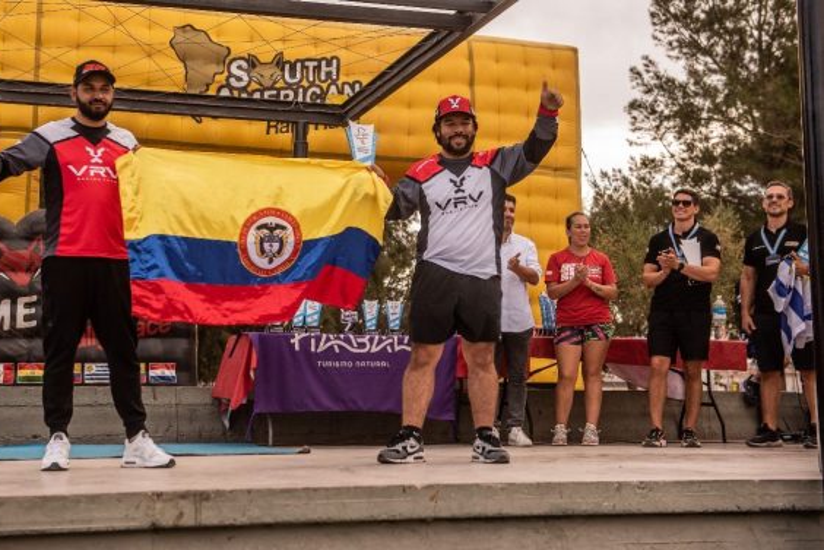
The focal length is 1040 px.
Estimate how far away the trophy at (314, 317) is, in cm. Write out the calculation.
Opposite edges: (314, 301), (312, 330)
True span ≈ 26.1 cm
Span in pixels = sqrt((314 - 312)^2 + (330 - 301)^2) = 29 px
Distance = focal length * true span / span in pixels = 1040 * 26.1 / 29 = 936.0 cm
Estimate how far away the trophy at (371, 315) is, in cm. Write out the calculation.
Opposite edges: (370, 299), (370, 331)
True span ≈ 29.1 cm
Span in pixels = 331 - 299 = 32 px
Distance = focal length * true span / span in pixels = 1040 * 29.1 / 32 = 945.8 cm
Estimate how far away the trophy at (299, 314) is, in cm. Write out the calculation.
Opposite edges: (303, 300), (298, 329)
True span ≈ 25.7 cm
Span in pixels = sqrt((303 - 298)^2 + (329 - 300)^2) = 29 px
Distance = focal length * true span / span in pixels = 1040 * 25.7 / 29 = 921.7 cm
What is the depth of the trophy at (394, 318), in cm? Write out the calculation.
Opposite edges: (394, 300), (394, 332)
True span ≈ 29.8 cm
Span in pixels = 332 - 300 = 32 px
Distance = focal length * true span / span in pixels = 1040 * 29.8 / 32 = 968.5 cm
